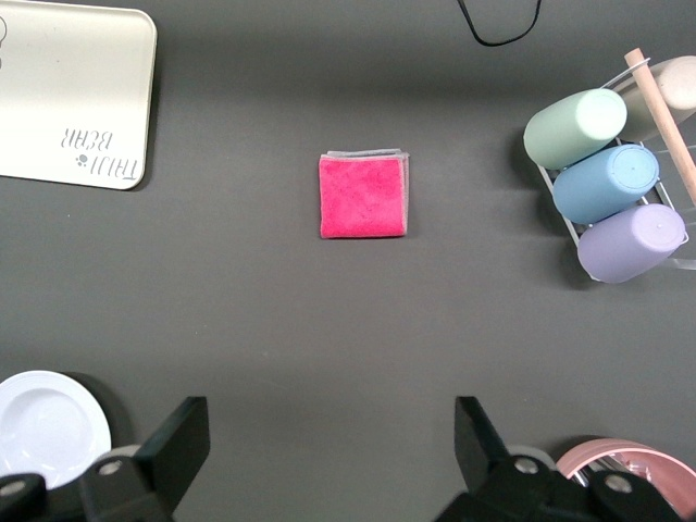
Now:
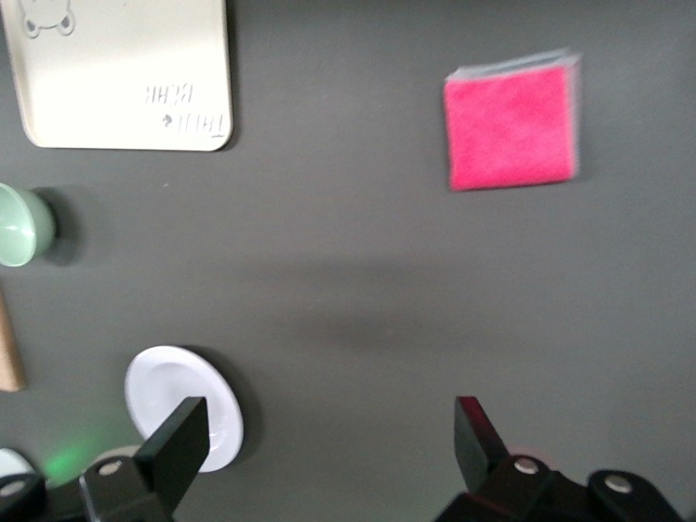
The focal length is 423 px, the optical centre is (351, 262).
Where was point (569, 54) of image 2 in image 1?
[403, 151]
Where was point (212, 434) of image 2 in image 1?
[77, 466]
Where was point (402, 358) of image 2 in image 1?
[275, 378]
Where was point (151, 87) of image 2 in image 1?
[71, 130]
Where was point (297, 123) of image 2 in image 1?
[202, 175]
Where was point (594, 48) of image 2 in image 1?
[418, 150]
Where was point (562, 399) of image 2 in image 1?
[400, 409]
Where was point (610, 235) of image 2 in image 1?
[431, 278]
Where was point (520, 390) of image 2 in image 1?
[369, 403]
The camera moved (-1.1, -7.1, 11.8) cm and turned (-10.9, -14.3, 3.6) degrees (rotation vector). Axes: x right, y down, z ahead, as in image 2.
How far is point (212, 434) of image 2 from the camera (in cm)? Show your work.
In image 1: (77, 466)
Lens distortion: small
With the camera's turn undone = (77, 466) rotated by (10.9, 14.3, -3.6) degrees = (229, 369)
Parallax in y = 369 - 434 = -65 px
Pixels from centre = 369 - 262 = 107 px
Depth = (focal length * move down - pixels from centre * move ahead) / parallax = (423 * (-7.1) - 107 * 11.8) / (-65) = (-3003.3 - 1262.6) / (-65) = -4265.9 / (-65) = 65.6 cm
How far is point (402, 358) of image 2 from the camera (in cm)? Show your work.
In image 1: (275, 378)
Lens distortion: small
With the camera's turn undone = (275, 378) rotated by (10.9, 14.3, -3.6) degrees = (387, 295)
Parallax in y = 295 - 358 = -63 px
Pixels from centre = 295 - 262 = 33 px
Depth = (focal length * move down - pixels from centre * move ahead) / parallax = (423 * (-7.1) - 33 * 11.8) / (-63) = (-3003.3 - 389.4) / (-63) = -3392.7 / (-63) = 53.9 cm
